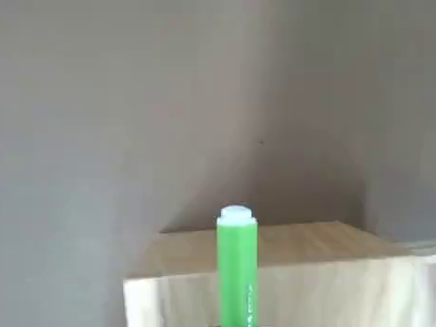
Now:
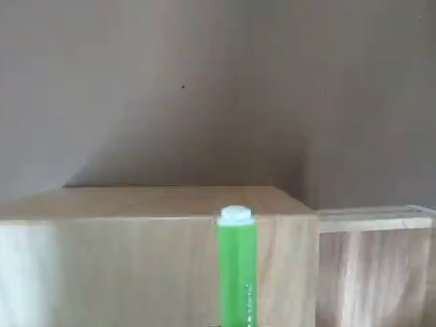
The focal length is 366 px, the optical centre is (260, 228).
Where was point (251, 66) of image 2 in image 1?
[318, 122]
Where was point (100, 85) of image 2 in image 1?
[192, 145]
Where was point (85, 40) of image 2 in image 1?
[180, 108]
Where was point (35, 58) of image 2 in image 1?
[138, 125]
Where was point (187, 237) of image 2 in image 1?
[319, 279]
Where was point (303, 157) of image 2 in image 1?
[363, 196]
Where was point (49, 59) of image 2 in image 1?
[150, 125]
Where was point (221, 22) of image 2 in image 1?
[292, 87]
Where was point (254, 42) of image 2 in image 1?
[320, 103]
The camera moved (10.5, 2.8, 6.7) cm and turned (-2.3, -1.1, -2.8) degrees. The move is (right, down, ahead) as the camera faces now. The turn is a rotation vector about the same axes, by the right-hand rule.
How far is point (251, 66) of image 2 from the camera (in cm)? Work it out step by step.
In image 1: (318, 122)
Lens distortion: small
With the camera's turn undone = (318, 122) rotated by (2.3, 1.1, 2.8) degrees = (332, 109)
Disparity in x = 332 - 251 = 81 px
Pixels from centre = 332 - 260 = 72 px
Depth = (focal length * move right - pixels from centre * move ahead) / disparity = (366 * 10.5 - 72 * 6.7) / 81 = (3843 - 482.4) / 81 = 3360.6 / 81 = 41.5 cm
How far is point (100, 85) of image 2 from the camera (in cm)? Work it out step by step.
In image 1: (192, 145)
Lens distortion: small
With the camera's turn undone = (192, 145) rotated by (2.3, 1.1, 2.8) degrees = (203, 127)
Disparity in x = 203 - 100 = 103 px
Pixels from centre = 203 - 260 = -57 px
Depth = (focal length * move right - pixels from centre * move ahead) / disparity = (366 * 10.5 - (-57) * 6.7) / 103 = (3843 - (-381.9)) / 103 = 4224.9 / 103 = 41.0 cm
